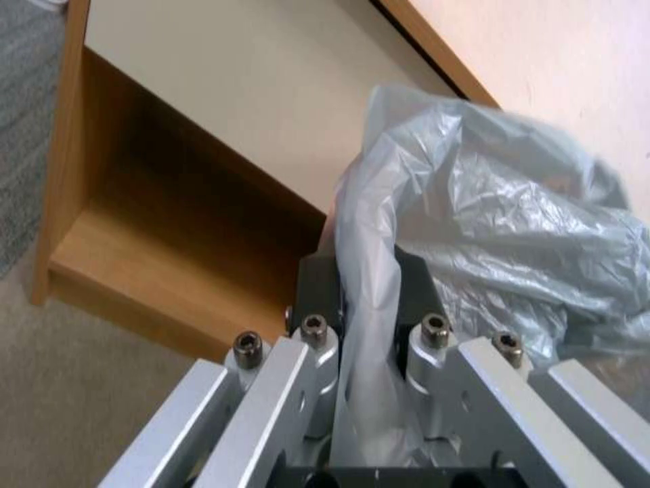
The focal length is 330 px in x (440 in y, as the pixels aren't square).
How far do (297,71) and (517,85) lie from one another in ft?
1.857

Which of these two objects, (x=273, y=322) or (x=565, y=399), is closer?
(x=565, y=399)

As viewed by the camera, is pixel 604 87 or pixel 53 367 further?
pixel 604 87

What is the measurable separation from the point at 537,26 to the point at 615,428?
0.702 metres

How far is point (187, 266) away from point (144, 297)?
7.2cm

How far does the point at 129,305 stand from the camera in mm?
400

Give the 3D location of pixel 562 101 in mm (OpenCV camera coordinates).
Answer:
(487, -216, 669)

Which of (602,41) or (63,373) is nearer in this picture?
(63,373)

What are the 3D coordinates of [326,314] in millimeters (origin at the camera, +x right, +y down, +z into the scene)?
(1, 17, 106)

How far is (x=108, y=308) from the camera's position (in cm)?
41.3

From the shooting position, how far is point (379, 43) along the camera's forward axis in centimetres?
26.2

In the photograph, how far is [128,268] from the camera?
412 mm

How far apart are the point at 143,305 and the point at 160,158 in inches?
8.55

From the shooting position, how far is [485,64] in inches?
24.57

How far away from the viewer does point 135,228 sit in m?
0.445

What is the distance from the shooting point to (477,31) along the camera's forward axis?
1.951 ft

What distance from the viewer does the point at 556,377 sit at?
0.079 meters

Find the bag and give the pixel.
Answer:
(474,217)
